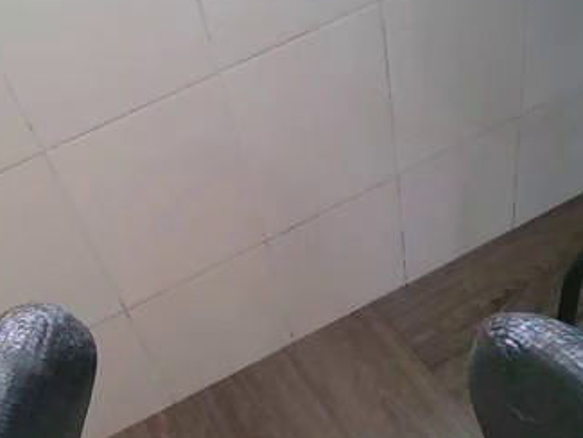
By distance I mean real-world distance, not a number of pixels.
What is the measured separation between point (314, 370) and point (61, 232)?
0.426m

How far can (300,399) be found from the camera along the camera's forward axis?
100.8 centimetres

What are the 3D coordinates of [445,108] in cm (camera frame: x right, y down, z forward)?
(19.6, -14.0, 96.2)

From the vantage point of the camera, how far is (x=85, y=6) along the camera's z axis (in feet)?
2.228

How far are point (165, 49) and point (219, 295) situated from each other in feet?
1.161

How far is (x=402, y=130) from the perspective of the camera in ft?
3.110

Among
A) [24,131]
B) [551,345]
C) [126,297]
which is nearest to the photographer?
[551,345]

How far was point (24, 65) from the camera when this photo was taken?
68.3 centimetres

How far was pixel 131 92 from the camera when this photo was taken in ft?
2.464

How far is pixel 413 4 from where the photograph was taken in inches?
33.57

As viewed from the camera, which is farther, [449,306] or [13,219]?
[449,306]

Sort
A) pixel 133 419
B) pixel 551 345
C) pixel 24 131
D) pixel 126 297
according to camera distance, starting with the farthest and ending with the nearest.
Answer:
pixel 133 419, pixel 126 297, pixel 24 131, pixel 551 345

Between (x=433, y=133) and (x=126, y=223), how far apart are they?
0.417m

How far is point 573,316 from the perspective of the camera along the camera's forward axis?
96.2 cm

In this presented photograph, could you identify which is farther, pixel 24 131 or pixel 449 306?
pixel 449 306

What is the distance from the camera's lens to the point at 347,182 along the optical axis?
3.131 feet

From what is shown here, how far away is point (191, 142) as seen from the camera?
0.814 meters

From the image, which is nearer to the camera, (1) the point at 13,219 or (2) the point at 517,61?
(1) the point at 13,219

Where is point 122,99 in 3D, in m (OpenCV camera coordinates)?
(-0.175, -0.123, 0.752)

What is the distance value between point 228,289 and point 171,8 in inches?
15.37

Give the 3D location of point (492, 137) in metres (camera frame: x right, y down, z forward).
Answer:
(0.275, -0.111, 1.035)

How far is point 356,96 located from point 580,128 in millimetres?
413

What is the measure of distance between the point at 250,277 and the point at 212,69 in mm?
306
